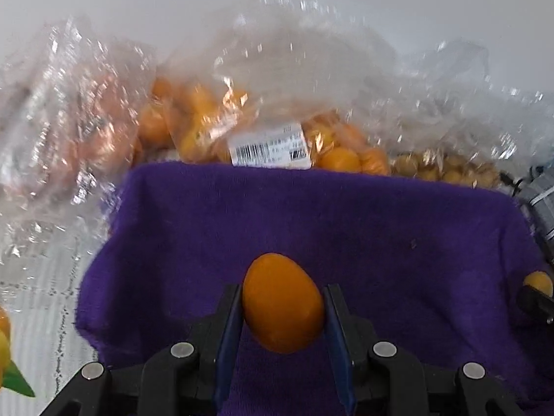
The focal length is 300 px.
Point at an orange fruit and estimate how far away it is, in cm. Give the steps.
Position in the image: (282, 301)
Endpoints: (246, 321), (314, 284)
Size in the image = √((314 - 246)² + (321 - 284)²) = 77 px
Physical size ≈ 2.9 cm
Depth = focal length × physical size / size in the image = 300 × 2.9 / 77 = 11.3 cm
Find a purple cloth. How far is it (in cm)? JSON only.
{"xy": [432, 261], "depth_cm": 21.1}
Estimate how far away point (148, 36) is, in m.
0.223
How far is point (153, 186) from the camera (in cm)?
17.3
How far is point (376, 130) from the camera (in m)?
0.246
